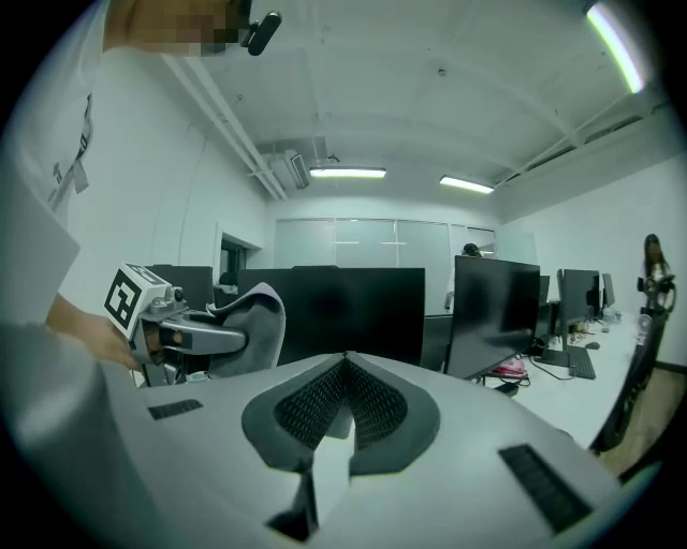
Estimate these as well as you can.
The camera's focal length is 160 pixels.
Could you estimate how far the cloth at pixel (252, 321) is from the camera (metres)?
0.18m

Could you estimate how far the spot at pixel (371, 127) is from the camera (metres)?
1.99m

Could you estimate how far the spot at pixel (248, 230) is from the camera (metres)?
2.46m

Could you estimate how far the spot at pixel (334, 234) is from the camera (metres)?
3.02m

